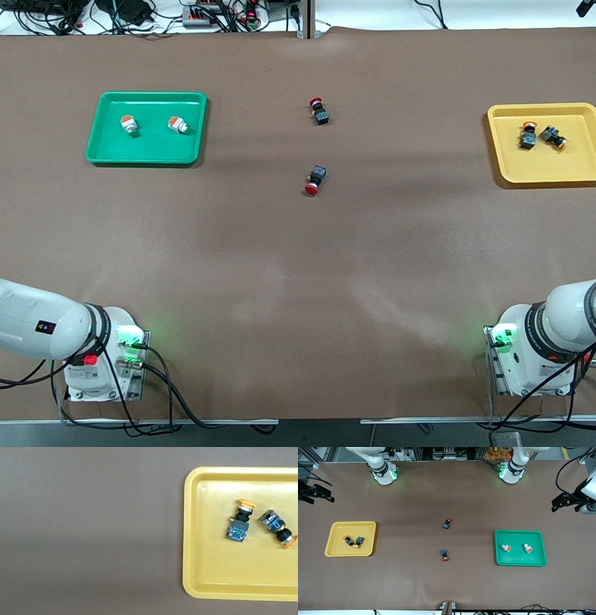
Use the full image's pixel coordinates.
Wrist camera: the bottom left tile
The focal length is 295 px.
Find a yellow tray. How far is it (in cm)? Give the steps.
Position in the image: (269, 584)
Endpoints: (270, 600), (273, 467)
Apparent size = sqrt((273 - 270)^2 + (600 - 467)^2) = 133 px
Real size: about 26.2 cm
Distance from the camera = focal length * real size / apparent size = 295 * 26.2 / 133 = 58.1 cm
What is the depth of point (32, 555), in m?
0.65
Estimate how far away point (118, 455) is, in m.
0.59
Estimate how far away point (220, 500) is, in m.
0.59
